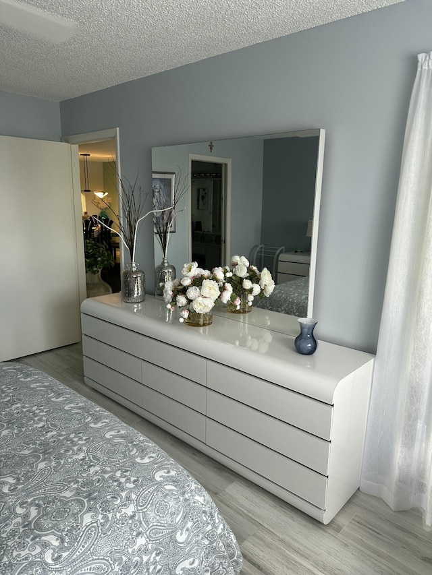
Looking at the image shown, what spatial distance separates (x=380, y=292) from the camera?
2.12 m

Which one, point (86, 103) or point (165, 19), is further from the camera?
point (86, 103)

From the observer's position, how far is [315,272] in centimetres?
235

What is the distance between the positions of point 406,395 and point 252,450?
811mm

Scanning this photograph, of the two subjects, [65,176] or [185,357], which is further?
[65,176]

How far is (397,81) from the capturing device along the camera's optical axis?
6.32ft

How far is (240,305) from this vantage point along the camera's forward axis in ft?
9.04

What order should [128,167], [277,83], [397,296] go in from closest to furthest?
[397,296] → [277,83] → [128,167]

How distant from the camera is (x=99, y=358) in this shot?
3164mm

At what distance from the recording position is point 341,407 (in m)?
1.88

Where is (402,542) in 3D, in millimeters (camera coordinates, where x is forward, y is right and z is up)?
(1899, 846, -1157)

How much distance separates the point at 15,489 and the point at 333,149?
2.04m

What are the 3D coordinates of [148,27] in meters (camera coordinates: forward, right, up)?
(2.21, -0.35, 1.37)

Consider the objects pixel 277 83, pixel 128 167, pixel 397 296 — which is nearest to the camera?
pixel 397 296

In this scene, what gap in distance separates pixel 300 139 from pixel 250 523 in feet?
6.48

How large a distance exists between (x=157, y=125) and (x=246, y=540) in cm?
273

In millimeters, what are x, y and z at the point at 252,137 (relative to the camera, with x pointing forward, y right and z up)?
(2504, 220, 900)

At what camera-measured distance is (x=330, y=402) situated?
5.98ft

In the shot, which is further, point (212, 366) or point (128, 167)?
point (128, 167)

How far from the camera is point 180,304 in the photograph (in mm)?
2521

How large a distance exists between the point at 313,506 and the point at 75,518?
120cm

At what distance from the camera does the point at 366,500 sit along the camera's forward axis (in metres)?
2.16

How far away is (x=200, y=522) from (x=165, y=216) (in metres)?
2.21
